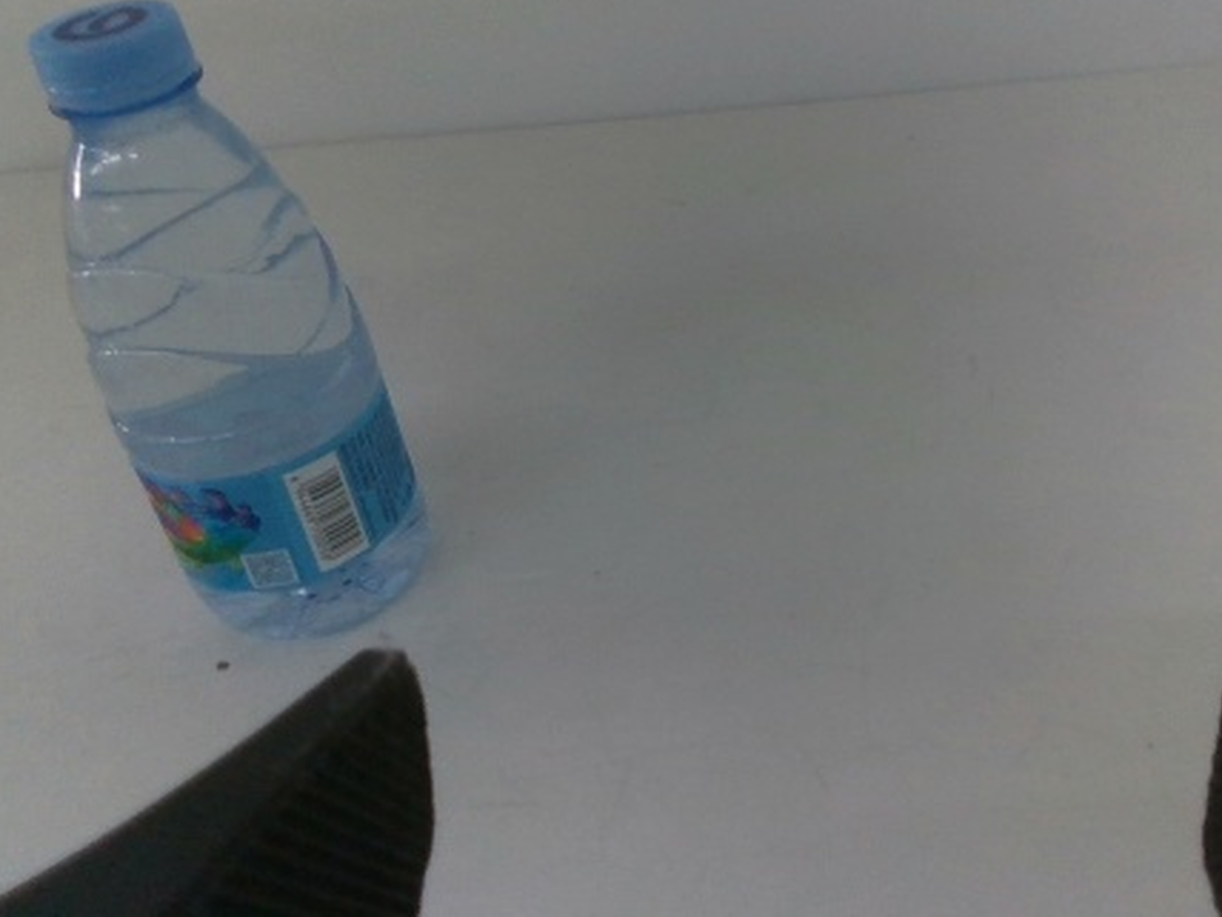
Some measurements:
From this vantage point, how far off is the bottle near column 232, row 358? I'd say 12.0 inches.
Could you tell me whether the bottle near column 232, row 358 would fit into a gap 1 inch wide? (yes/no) no
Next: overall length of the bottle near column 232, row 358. Estimated 6.4 inches.
